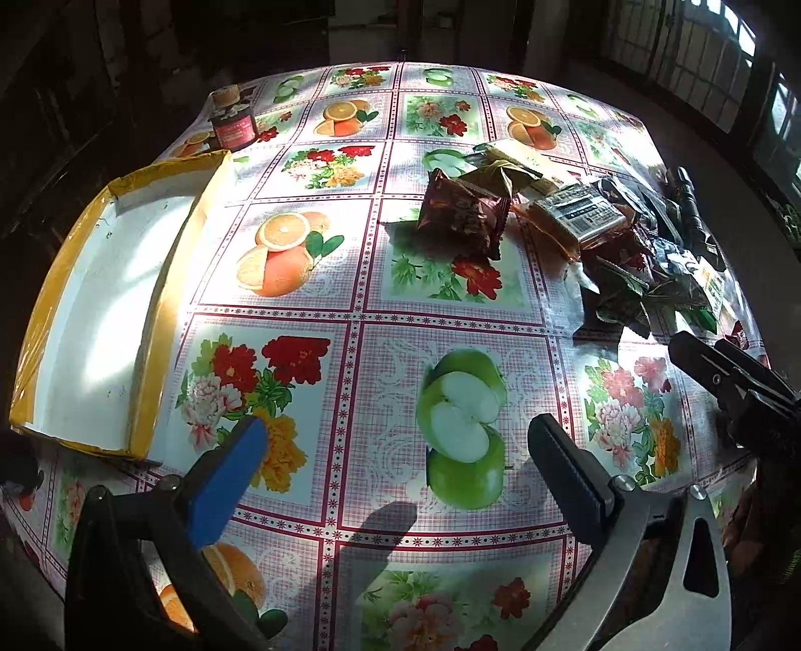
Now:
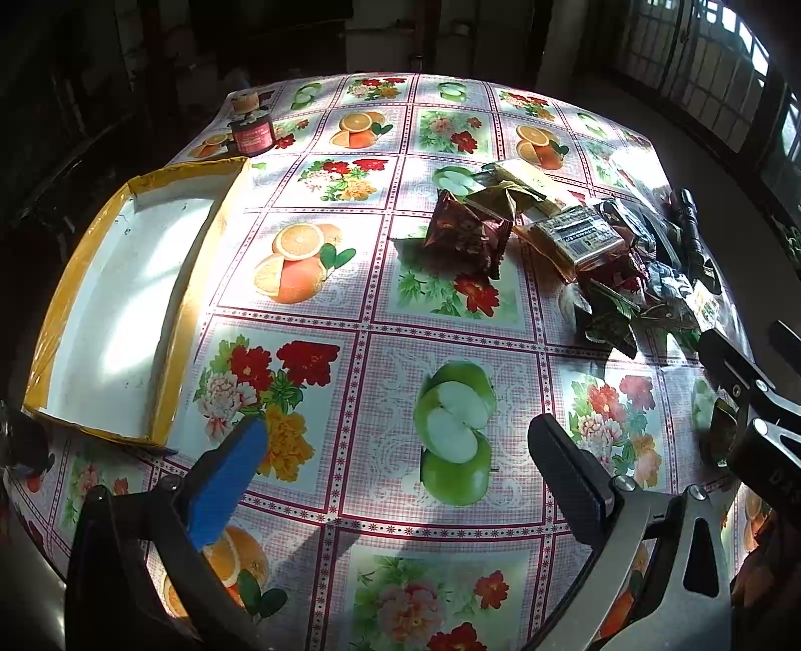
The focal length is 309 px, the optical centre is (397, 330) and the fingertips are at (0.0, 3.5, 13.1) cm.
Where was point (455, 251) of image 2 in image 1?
[451, 232]
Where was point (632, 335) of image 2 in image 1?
[644, 314]
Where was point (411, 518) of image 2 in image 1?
[419, 527]
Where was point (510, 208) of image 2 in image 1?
[506, 186]
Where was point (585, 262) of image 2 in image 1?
[588, 240]
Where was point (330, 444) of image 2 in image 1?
[324, 448]
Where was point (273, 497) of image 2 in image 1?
[264, 510]
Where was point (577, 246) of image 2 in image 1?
[579, 223]
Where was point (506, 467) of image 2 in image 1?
[521, 464]
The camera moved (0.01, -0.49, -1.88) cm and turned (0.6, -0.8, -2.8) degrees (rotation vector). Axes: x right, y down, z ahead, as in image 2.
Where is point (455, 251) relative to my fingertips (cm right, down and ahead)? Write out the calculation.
Same point in image 1: (451, 232)
Lens distortion: too large to triangulate
Depth by eye ~ 22.6 cm
Right of the camera ~ 4.4 cm
Down from the camera ~ -6.0 cm
From the fingertips = (right, down, depth) - fingertips = (4.4, -6.0, 22.6) - (0.0, 3.5, 13.1) = (4.4, -9.5, 9.5) cm
Would closing now pinch that exact spot? no
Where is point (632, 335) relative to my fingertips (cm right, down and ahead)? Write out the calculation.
Same point in image 1: (644, 314)
Lens distortion: too large to triangulate
Depth by eye ~ 17.7 cm
Right of the camera ~ 17.0 cm
Down from the camera ~ 0.4 cm
From the fingertips = (right, down, depth) - fingertips = (17.0, 0.4, 17.7) - (0.0, 3.5, 13.1) = (17.0, -3.1, 4.6) cm
Would closing now pinch that exact spot? no
